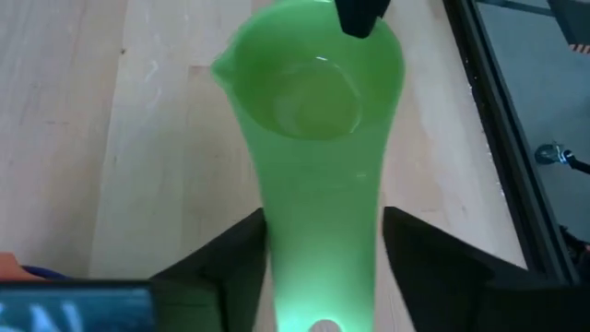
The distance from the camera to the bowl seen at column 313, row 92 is 0.139 metres.
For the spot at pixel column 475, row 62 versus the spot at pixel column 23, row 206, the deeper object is the spot at pixel column 475, row 62.
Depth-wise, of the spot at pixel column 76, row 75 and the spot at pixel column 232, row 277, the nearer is the spot at pixel column 232, row 277.
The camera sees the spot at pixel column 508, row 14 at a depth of 1.767 metres.
